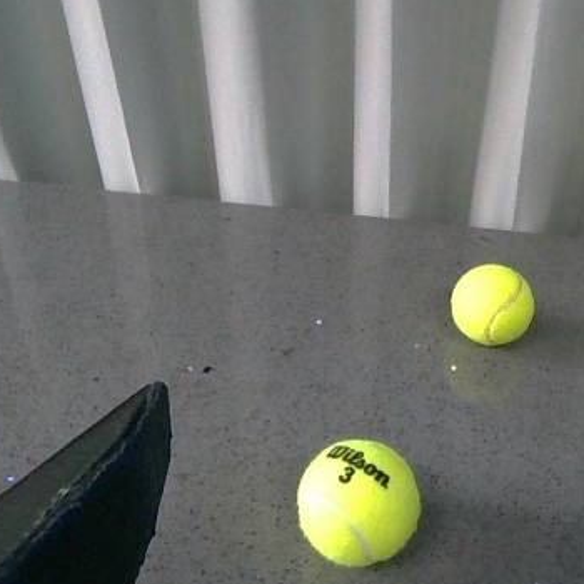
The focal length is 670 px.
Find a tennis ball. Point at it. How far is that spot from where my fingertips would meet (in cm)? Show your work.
Where the fingertips would meet: at (434, 412), depth ≈ 10.2 cm
Tennis ball: at (361, 503), depth ≈ 34.2 cm
Forward = object depth − fingertip depth = 34.2 − 10.2 = 24.0 cm
Right of the fingertips ≈ -1.7 cm
Down from the fingertips ≈ 9.7 cm
Total distance = √(forward² + right² + down²) = √(24.0² + (-1.7)² + 9.7²) = 25.9 cm
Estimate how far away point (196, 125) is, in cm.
73.5
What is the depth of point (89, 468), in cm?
7.8
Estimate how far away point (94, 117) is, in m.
0.73
